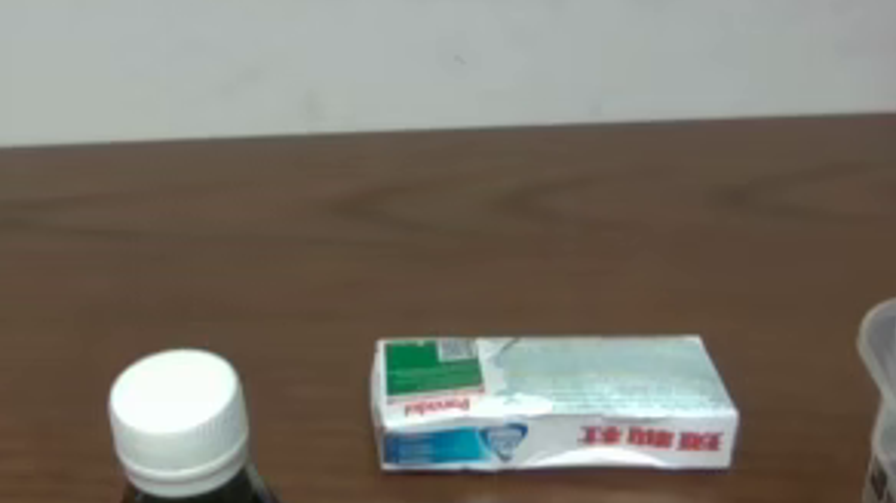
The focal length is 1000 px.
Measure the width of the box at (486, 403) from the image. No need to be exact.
5 centimetres
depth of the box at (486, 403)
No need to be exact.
34 centimetres
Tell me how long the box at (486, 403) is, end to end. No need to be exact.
12 centimetres
